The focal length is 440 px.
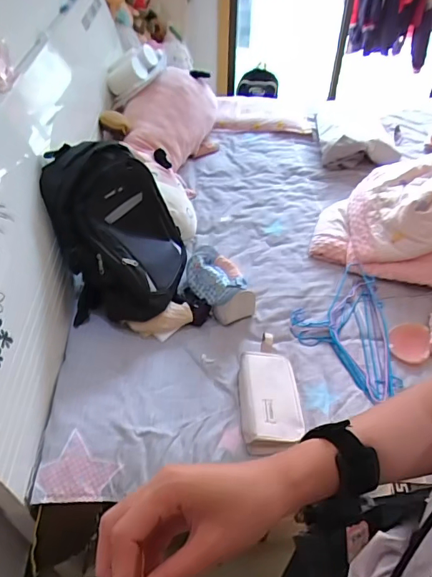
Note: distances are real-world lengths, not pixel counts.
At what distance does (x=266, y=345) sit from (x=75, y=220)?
0.504 m

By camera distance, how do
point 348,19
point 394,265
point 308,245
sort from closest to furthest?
point 394,265 < point 308,245 < point 348,19

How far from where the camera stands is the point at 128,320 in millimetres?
1005

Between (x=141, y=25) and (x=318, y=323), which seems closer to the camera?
(x=318, y=323)

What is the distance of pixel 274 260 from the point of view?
1.276 metres

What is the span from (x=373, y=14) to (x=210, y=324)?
219.5 centimetres

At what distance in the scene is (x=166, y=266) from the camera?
3.540ft

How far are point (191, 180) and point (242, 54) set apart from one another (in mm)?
1461

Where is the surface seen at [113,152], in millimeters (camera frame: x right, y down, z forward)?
(-228, -304, 984)

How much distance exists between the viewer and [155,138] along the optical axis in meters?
1.392

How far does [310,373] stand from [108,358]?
17.94 inches

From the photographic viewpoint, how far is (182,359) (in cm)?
101.9

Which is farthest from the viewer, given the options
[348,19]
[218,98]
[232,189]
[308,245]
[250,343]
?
[348,19]

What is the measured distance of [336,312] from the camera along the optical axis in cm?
114.8

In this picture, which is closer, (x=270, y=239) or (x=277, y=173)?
(x=270, y=239)

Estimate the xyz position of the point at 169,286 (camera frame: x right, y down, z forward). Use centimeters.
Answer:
(-11.0, -0.5, 105.2)

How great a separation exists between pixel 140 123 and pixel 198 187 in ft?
0.895

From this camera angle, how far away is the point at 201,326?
1.109 meters

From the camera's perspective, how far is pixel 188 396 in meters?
0.962

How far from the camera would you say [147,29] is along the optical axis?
1.836 metres

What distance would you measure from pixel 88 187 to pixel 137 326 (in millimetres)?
331

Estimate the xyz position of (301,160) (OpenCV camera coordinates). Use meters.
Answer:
(0.320, -0.482, 1.657)

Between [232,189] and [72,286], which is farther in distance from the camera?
[232,189]
